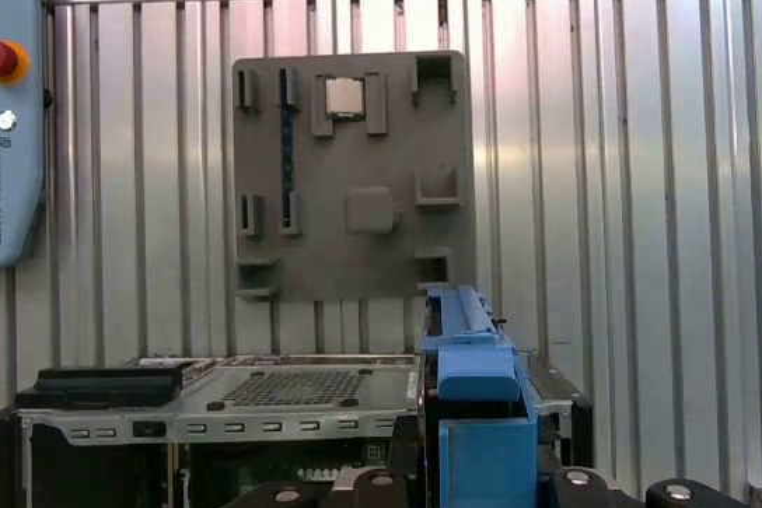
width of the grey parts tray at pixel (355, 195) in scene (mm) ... 209
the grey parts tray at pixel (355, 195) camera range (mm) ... 354
